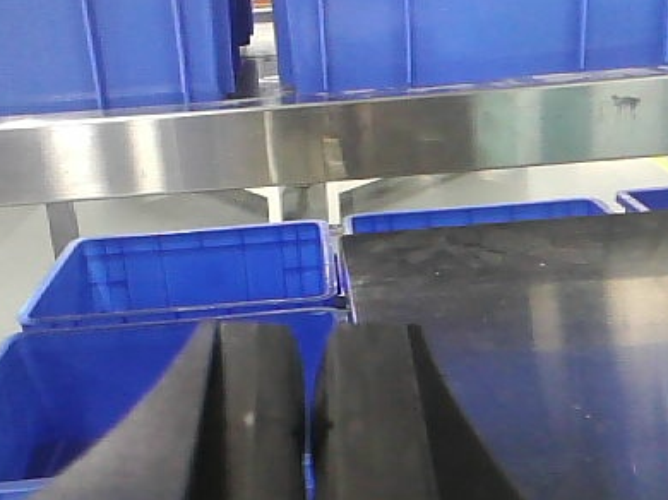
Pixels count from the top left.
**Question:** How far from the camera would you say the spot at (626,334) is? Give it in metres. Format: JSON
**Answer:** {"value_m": 0.483}

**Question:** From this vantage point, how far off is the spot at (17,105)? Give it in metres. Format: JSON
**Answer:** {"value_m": 0.633}

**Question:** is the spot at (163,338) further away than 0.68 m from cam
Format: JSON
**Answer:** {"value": true}

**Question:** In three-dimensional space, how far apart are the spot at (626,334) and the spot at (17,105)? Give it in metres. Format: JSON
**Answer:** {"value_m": 0.456}

